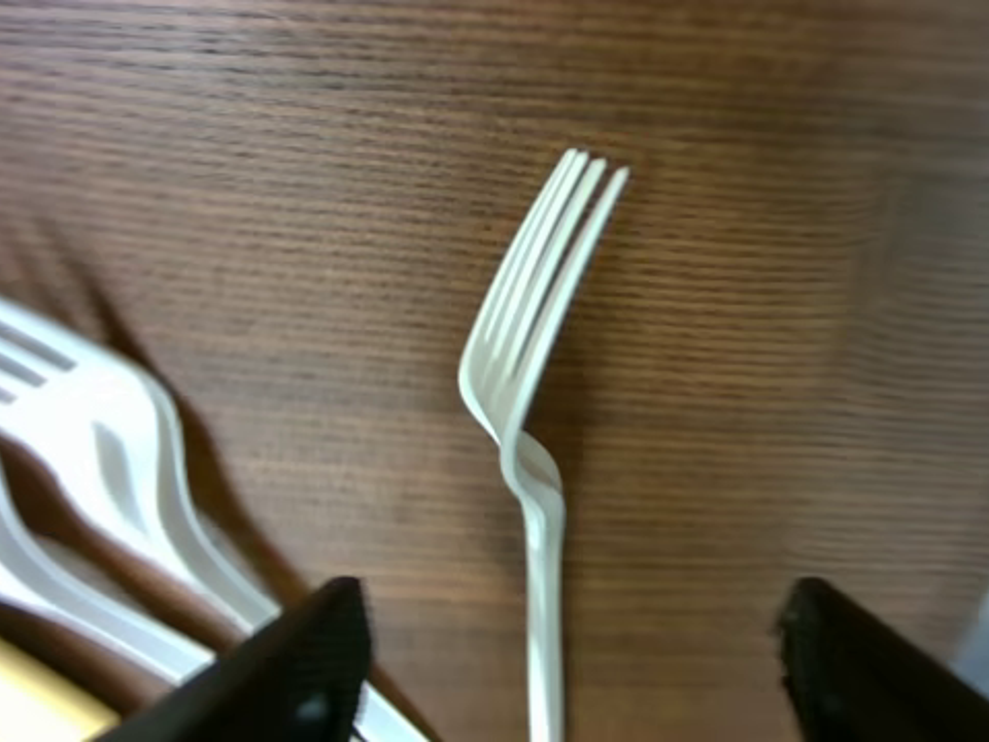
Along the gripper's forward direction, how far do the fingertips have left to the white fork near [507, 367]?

34 mm

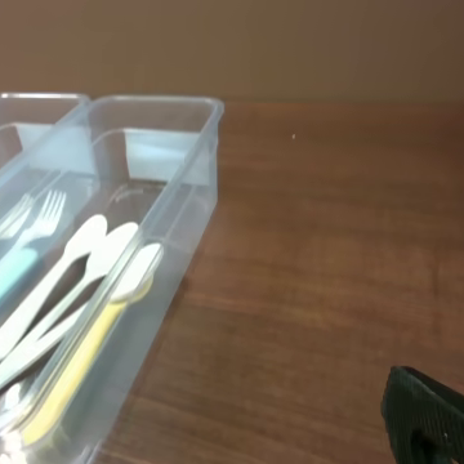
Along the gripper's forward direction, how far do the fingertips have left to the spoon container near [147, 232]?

154 mm

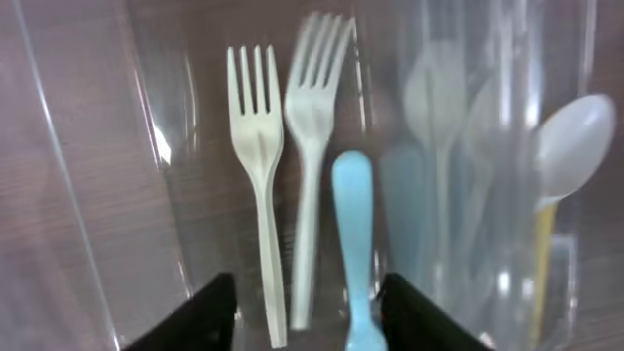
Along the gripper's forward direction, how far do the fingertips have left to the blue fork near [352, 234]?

77 mm

